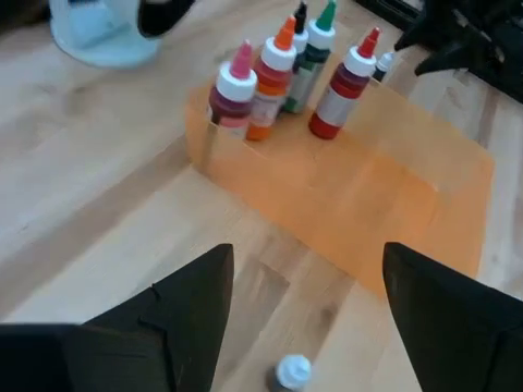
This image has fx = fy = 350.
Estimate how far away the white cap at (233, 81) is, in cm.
23.9
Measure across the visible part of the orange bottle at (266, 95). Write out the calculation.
Physical size ≈ 10.7 cm
Edges: (256, 139), (283, 26)
Size in the image = √((283 - 256)² + (139 - 26)²) = 116 px
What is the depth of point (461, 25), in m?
0.428
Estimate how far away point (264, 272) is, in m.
0.274
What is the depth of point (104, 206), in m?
0.264
